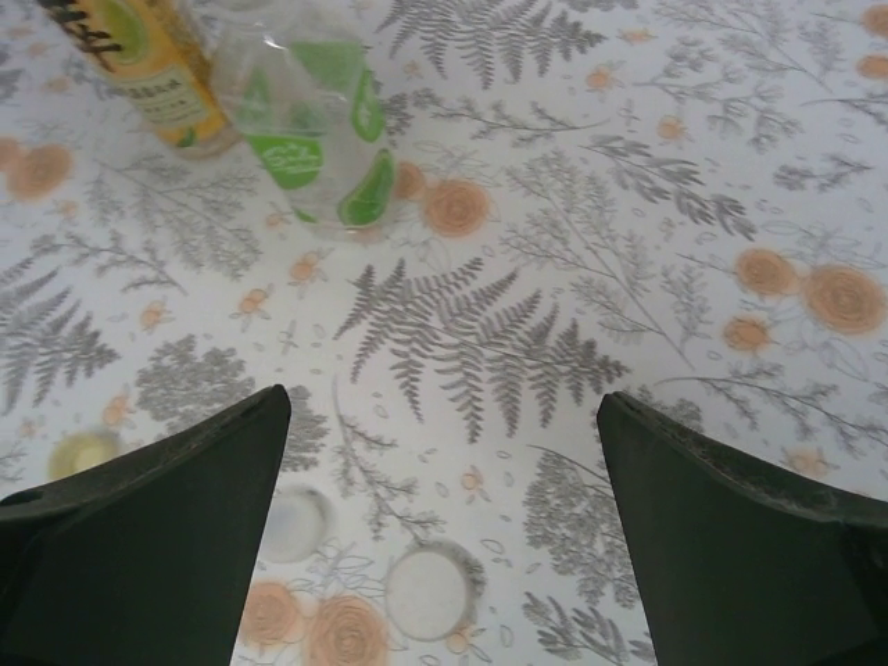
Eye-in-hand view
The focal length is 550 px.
> Looking down the gripper's axis, how far ahead of the tips is the bottle located at (136, 42)? Use a full sentence.
The fingertips would come level with the bottle located at (136, 42) after a forward move of 20.8cm.
> The green label located at (368, 121) — left of the gripper or not?
Yes.
> What lateral offset do the fingertips have to make up to be aligned with the bottle located at (136, 42)? Use a full sentence.
Relative to the jaws, the side-to-side position of the bottle located at (136, 42) is 15.8cm left.
> After going 20cm forward, am I still short of the green label located at (368, 121)?
No.
